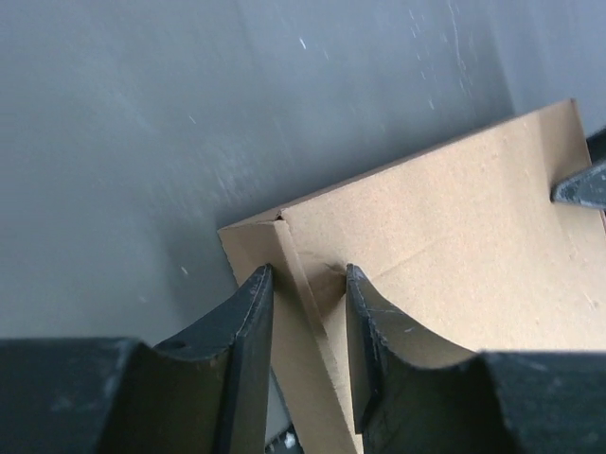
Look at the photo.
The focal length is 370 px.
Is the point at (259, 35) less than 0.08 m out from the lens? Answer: no
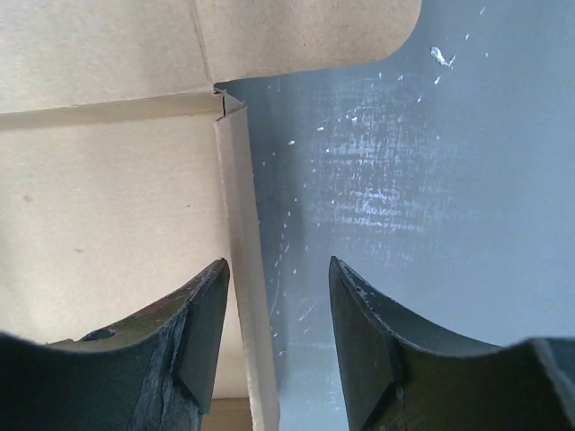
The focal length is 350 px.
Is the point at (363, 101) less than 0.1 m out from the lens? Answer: no
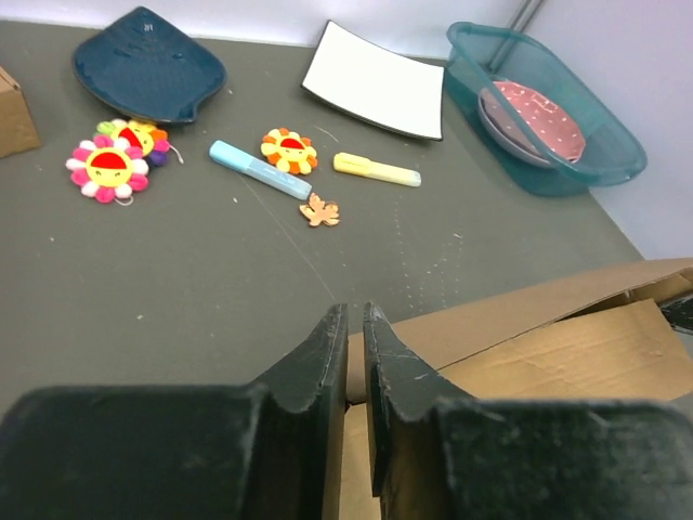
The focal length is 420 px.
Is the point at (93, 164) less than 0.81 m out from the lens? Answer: yes
